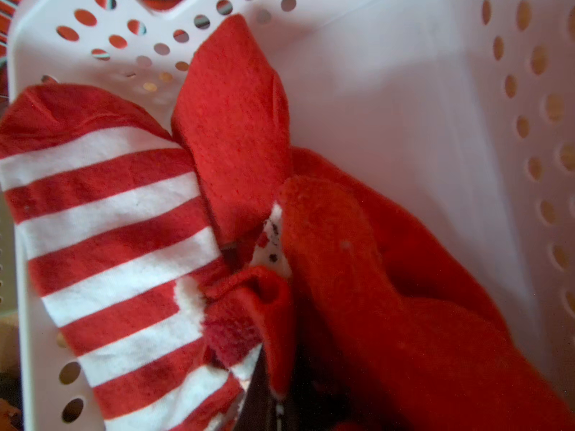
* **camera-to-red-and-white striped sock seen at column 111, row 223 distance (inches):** 4.1
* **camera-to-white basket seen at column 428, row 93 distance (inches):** 4.7
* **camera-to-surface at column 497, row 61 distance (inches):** 3.6
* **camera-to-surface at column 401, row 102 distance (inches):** 4.8
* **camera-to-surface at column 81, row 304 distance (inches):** 4.0
